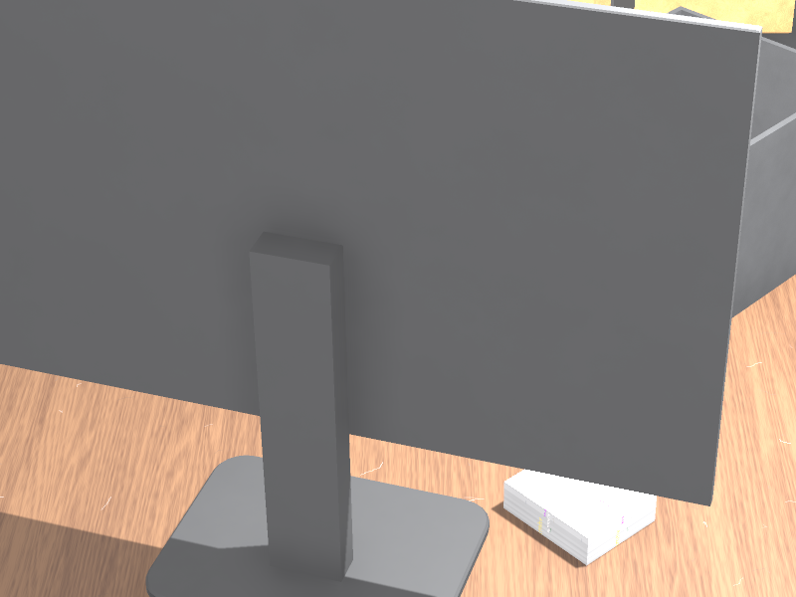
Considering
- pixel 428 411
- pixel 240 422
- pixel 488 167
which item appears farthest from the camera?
pixel 240 422

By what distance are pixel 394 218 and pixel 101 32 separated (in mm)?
218

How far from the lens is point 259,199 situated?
123.9cm

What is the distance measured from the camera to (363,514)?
1428 millimetres

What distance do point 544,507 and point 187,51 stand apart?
44.3cm

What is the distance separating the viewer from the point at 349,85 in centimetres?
116.9

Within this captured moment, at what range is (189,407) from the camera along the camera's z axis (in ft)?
5.10

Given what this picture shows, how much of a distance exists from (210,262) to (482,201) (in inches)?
8.06

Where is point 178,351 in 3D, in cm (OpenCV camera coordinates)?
(-15.2, 3.7, 133.4)

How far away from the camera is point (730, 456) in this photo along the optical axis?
58.88 inches

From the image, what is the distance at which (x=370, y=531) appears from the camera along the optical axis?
1412 millimetres

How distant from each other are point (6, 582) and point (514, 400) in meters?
0.41

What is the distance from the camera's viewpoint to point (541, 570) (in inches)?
54.73

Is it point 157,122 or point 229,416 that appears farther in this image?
point 229,416

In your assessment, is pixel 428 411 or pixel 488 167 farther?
pixel 428 411

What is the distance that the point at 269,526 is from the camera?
136.1 centimetres

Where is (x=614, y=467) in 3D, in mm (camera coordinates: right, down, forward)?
(143, 111, 1265)

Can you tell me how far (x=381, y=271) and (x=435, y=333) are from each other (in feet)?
0.18

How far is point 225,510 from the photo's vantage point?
1433 mm

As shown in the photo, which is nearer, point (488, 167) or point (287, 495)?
point (488, 167)

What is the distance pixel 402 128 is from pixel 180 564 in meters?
0.40

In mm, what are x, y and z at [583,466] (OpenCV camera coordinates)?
(123, 111, 1273)

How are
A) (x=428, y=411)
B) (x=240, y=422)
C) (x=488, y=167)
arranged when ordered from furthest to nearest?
1. (x=240, y=422)
2. (x=428, y=411)
3. (x=488, y=167)
